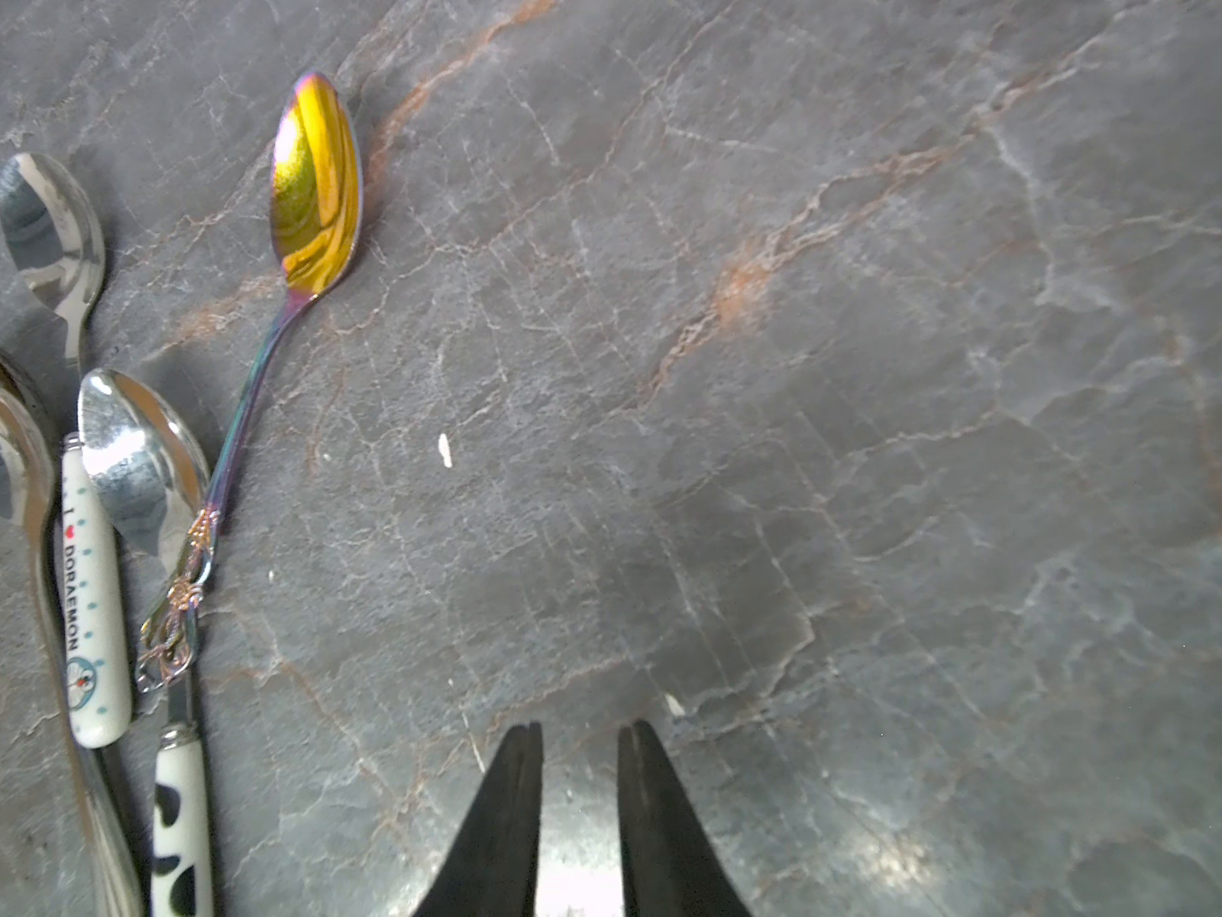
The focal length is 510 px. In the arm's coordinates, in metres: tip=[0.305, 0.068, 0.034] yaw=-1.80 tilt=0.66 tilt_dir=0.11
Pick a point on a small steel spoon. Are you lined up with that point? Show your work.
Small steel spoon: at (143, 453)
Where the gripper would land if lowered vertically: (612, 704)
Offset right in the image ≈ -0.133 m
Offset up in the image ≈ 0.057 m
Image right, in the arm's axes = (cos(yaw), sin(yaw)) = (cos(-1.80), sin(-1.80)) = (-0.227, -0.974)
Image up, in the arm's axes = (-sin(yaw), cos(yaw)) = (0.974, -0.227)
Move = offset right * image right + offset up * image up = -0.133 * (-0.227, -0.974) + 0.057 * (0.974, -0.227) = (0.086, 0.117) m
Target = tip + move = (0.305, 0.068) + (0.086, 0.117) = (0.391, 0.185) m
Length of the move = sqrt(0.086^2 + 0.117^2) = 0.145 m
Lined up (within 0.02 m)? 0.145 >= 0.02, so no
